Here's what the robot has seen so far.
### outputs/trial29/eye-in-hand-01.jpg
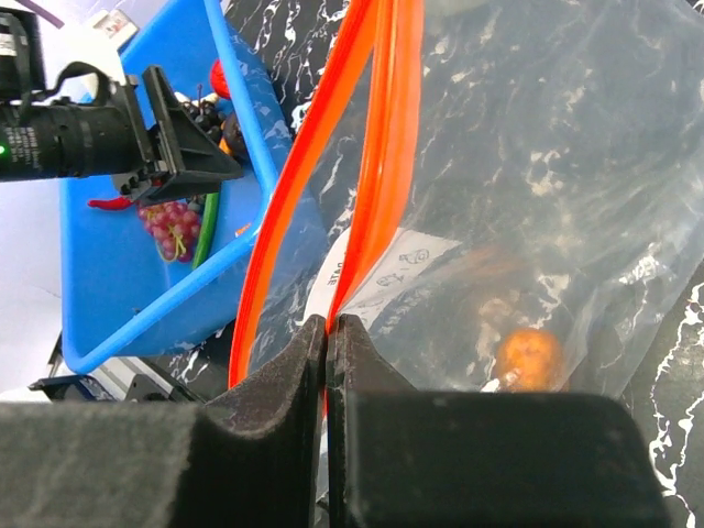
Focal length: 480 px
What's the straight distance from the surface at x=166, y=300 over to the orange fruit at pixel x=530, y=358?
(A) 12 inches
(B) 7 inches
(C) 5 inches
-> (A)
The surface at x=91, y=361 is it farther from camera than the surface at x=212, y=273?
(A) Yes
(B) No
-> (A)
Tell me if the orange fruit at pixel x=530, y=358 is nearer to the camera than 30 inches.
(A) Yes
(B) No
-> (A)
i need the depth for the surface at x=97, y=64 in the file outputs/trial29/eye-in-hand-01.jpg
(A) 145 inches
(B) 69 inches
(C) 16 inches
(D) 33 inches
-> (C)
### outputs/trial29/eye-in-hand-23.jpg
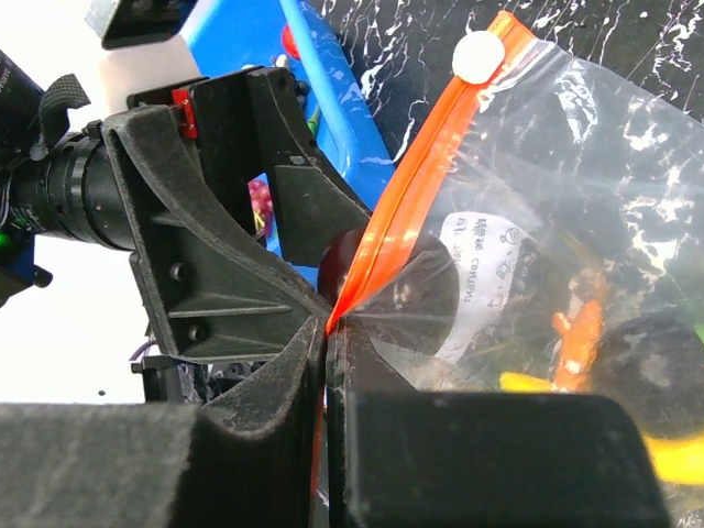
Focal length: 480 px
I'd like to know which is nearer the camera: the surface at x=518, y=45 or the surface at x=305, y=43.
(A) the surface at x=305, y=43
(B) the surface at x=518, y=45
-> (B)
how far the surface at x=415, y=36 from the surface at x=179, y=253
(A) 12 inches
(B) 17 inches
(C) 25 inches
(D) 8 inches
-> (B)
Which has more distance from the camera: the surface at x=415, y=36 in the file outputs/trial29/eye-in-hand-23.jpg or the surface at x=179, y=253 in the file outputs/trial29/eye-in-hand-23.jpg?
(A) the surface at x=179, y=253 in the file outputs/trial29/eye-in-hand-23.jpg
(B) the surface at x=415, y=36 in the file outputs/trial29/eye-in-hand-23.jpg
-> (B)
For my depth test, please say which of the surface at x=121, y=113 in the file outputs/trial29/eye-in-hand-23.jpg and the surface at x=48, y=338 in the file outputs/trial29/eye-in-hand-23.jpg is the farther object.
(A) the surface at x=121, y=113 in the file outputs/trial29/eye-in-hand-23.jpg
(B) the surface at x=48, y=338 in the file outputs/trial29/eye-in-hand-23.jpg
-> (B)
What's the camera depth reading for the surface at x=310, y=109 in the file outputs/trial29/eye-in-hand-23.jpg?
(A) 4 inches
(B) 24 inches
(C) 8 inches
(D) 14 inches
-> (B)
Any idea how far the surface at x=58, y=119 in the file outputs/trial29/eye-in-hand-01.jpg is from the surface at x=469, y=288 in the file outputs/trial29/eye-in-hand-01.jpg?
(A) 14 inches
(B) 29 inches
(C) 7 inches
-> (A)
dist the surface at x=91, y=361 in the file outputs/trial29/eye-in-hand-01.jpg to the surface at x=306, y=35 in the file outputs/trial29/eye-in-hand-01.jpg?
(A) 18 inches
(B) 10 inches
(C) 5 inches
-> (A)
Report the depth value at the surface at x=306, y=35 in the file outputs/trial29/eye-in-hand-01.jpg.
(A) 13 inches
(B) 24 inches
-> (B)
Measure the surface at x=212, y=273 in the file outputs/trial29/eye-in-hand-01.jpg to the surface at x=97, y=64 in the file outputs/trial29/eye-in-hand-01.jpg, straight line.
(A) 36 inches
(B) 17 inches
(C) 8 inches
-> (C)
